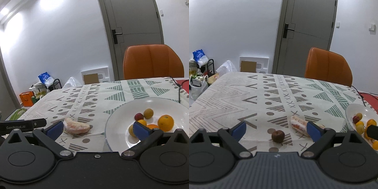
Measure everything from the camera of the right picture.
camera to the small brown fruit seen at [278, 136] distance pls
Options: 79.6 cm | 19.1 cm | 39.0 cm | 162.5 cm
19.1 cm
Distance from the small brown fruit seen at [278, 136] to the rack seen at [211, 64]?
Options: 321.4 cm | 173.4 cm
173.4 cm
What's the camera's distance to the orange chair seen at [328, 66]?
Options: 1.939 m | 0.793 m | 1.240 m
0.793 m
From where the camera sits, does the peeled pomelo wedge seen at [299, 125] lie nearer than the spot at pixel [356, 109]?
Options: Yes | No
Yes
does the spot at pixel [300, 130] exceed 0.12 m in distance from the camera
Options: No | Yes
Yes
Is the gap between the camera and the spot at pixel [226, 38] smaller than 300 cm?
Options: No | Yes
Yes
